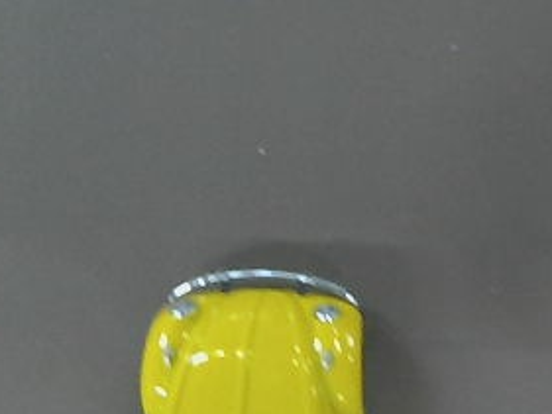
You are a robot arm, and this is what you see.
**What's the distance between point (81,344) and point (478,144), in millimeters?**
106 mm.

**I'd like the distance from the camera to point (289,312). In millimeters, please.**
202 mm.

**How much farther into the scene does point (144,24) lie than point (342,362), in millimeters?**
39 mm.

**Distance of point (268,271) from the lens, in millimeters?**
220 mm.

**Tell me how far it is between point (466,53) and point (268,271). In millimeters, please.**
72 mm.

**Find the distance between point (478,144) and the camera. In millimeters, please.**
217 mm.

